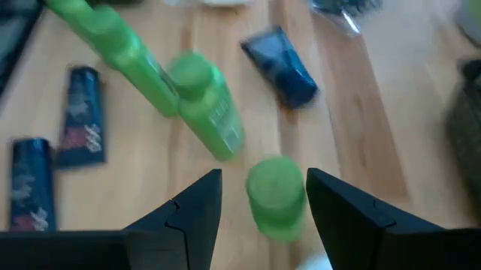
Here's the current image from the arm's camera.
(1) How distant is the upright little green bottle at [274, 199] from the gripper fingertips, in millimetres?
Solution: 21 millimeters
